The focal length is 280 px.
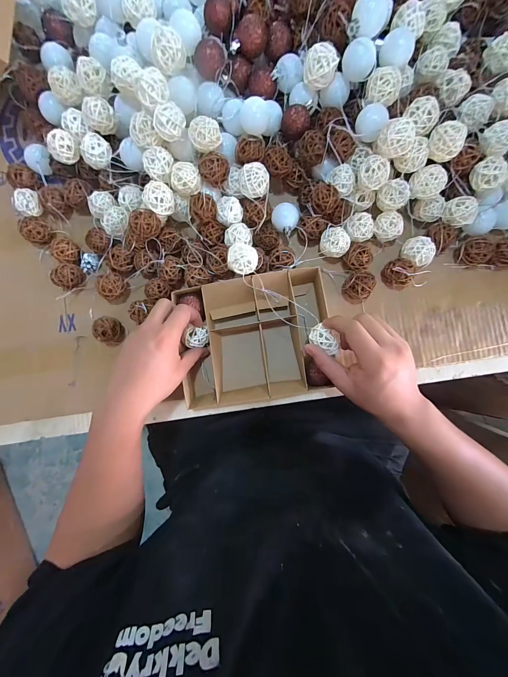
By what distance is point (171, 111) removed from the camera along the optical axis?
33.2cm

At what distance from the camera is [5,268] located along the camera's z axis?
0.470 meters

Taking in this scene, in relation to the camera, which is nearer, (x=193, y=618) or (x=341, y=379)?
(x=193, y=618)

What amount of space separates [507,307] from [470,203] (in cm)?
16.3

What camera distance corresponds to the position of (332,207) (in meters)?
0.365

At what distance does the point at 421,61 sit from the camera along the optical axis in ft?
1.181

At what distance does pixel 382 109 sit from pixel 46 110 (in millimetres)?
454

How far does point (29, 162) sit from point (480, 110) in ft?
2.014

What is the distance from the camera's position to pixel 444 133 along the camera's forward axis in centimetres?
33.0

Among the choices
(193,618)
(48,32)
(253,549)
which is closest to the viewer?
(193,618)

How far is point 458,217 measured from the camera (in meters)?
0.369

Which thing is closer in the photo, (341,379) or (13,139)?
(341,379)

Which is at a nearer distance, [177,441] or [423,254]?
[423,254]

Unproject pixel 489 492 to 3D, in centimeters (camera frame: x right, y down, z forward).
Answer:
(27.0, 17.7, 31.8)

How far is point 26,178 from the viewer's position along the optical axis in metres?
0.408

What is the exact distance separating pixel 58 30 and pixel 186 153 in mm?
249

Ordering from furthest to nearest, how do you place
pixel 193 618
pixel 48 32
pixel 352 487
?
pixel 48 32
pixel 352 487
pixel 193 618

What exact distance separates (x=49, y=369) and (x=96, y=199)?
0.859 ft

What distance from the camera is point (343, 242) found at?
380 millimetres

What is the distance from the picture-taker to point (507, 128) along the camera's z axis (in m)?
0.333

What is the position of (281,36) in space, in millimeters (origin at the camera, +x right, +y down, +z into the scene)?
(36, -390, 358)

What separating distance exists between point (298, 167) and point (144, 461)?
1.908ft

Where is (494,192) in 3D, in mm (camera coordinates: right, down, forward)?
(318, -193, 366)
